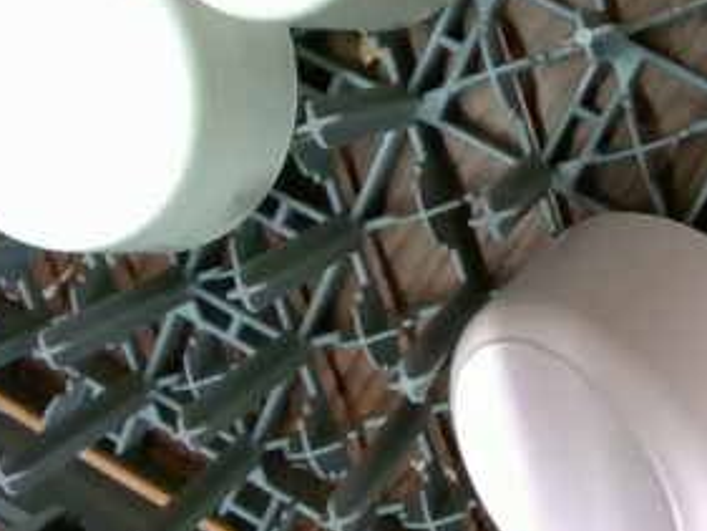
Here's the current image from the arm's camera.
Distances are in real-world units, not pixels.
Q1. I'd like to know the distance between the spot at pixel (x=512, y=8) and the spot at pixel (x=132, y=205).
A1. about 0.138 meters

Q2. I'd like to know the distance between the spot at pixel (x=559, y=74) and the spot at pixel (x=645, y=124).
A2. about 0.034 meters

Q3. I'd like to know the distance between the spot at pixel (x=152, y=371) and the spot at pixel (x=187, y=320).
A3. about 0.024 meters

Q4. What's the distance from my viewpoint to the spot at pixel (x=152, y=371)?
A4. about 0.351 meters

